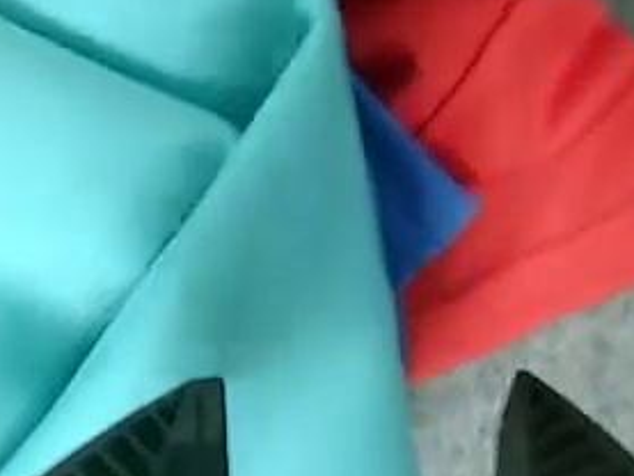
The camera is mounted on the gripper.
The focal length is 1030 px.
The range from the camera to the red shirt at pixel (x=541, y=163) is 209 mm.
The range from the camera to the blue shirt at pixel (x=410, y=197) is 188 mm.
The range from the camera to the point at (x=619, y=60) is 207 mm.
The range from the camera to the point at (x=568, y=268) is 228 mm.
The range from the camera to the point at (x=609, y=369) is 238 mm.
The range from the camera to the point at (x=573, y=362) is 238 mm.
